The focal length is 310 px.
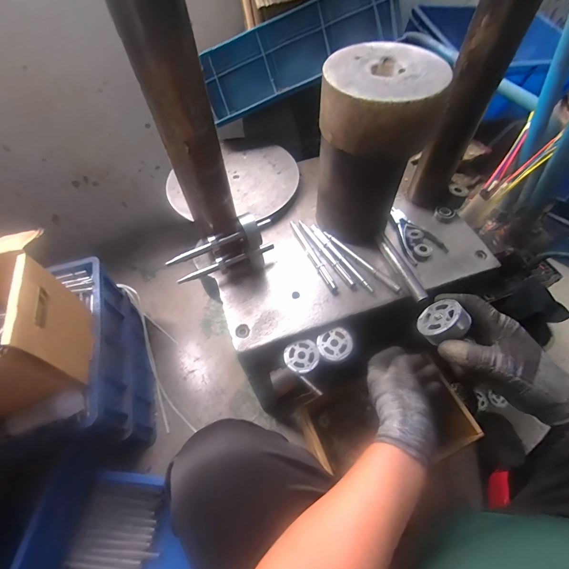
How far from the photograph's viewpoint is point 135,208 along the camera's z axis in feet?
3.428

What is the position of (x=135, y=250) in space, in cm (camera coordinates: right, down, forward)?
(-52.6, -12.0, 108.5)

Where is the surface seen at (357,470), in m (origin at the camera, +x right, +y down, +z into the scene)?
(0.075, 0.192, 0.317)

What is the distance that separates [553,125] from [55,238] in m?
1.314

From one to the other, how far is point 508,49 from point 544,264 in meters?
0.521

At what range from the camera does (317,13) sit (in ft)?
1.808

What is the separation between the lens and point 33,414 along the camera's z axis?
20.05 inches

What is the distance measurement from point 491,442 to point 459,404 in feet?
0.769

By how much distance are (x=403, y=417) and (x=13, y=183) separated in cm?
109.6

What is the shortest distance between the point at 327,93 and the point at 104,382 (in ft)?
2.143

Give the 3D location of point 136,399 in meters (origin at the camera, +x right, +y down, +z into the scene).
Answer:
(-0.359, 0.277, 0.743)

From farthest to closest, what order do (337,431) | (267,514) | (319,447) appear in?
(337,431)
(319,447)
(267,514)

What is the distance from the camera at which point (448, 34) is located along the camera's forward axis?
668 mm

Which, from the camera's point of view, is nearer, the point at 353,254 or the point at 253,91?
the point at 353,254

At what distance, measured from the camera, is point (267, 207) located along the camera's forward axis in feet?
1.868

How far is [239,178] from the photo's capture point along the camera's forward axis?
2.017 ft

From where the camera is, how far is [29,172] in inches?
33.02

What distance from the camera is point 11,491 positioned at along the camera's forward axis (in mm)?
669

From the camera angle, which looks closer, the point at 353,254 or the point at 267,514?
the point at 267,514

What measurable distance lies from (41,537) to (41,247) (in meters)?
0.801

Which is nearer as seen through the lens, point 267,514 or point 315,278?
point 267,514

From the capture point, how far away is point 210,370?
87.4cm

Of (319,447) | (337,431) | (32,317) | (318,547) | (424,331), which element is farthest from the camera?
(337,431)
